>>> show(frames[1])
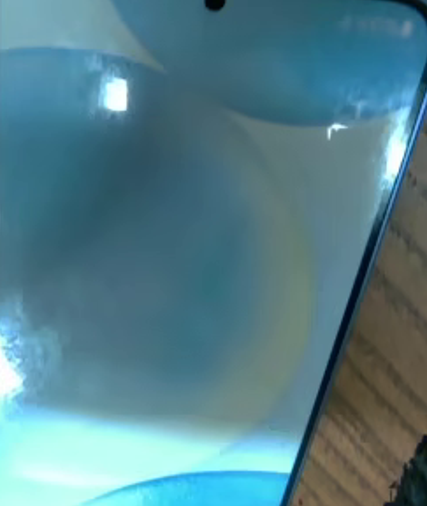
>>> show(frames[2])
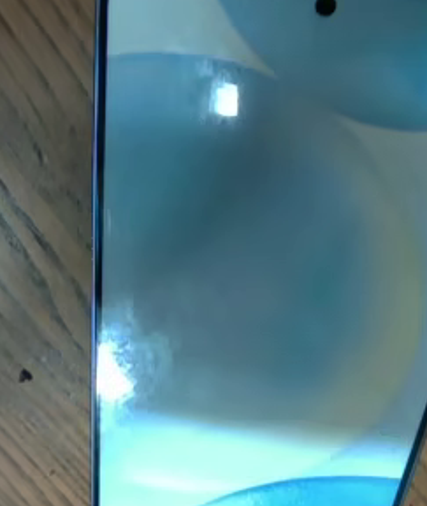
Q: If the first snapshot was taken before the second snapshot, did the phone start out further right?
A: no
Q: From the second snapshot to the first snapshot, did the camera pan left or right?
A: right
